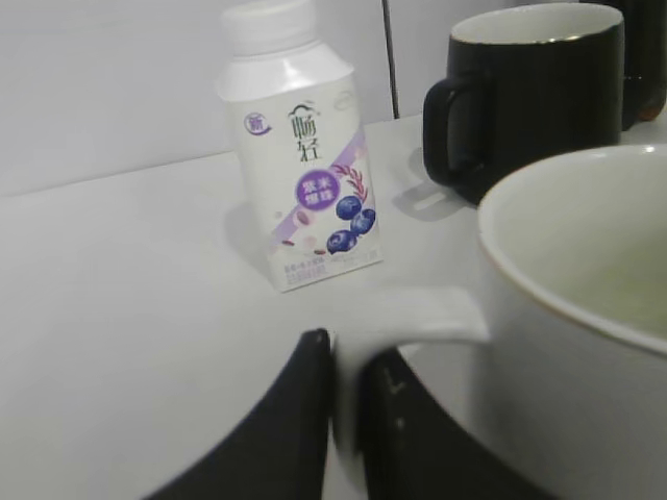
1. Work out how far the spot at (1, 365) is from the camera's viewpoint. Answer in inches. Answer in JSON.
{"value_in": 8.8}
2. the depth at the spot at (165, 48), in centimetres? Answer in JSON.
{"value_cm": 36.4}
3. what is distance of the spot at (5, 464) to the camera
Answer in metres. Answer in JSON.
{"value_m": 0.178}
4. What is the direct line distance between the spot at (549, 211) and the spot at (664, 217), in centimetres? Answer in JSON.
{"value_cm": 2.7}
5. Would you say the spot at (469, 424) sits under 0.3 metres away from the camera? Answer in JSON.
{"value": true}
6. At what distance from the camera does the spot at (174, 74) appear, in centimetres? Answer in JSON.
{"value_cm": 37.4}
